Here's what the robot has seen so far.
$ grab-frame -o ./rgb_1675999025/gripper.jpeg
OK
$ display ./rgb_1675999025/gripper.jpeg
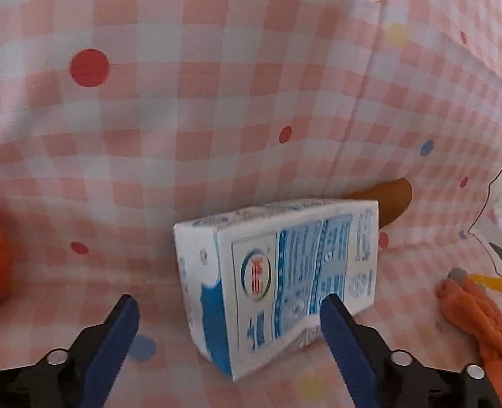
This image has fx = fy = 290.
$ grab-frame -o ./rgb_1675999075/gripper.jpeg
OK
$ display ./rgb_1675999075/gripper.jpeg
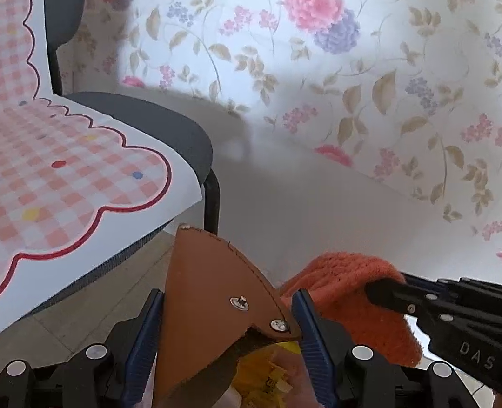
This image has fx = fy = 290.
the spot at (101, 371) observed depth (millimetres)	61
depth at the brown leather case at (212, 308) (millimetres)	102
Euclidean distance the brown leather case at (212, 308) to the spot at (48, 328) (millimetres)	635
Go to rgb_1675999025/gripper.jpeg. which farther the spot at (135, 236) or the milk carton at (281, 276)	spot at (135, 236)
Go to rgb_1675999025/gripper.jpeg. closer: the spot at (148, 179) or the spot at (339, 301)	spot at (339, 301)
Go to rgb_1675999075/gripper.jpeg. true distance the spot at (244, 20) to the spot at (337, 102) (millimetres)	237
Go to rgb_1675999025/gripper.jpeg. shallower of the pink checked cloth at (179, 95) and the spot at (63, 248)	pink checked cloth at (179, 95)
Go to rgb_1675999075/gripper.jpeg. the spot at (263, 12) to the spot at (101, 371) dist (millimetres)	573
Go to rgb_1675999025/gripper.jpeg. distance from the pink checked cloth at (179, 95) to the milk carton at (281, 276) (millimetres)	84
